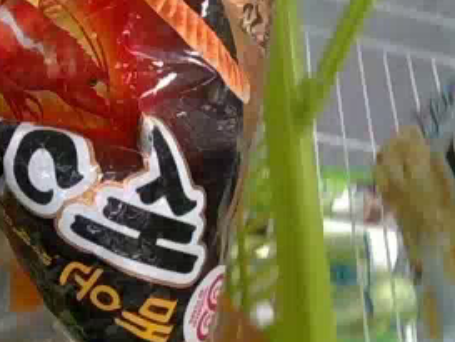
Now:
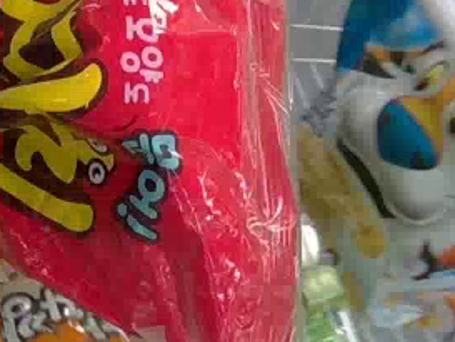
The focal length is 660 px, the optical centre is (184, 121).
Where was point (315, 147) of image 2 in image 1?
[421, 154]
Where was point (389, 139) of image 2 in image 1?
out of view
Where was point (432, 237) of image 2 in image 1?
out of view
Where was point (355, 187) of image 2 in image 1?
out of view
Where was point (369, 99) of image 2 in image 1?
out of view
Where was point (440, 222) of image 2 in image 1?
out of view
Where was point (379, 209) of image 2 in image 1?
out of view
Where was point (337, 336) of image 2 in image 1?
out of view
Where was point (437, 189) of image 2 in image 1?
out of view
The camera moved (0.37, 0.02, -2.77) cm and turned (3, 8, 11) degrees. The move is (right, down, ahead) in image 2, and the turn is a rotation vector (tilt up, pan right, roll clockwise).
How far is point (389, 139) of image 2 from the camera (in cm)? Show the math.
Match in image 1: out of view, so can't triangulate
Depth ≈ 43.1 cm
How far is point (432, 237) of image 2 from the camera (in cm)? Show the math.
Match in image 1: out of view, so can't triangulate
Depth ≈ 40.4 cm
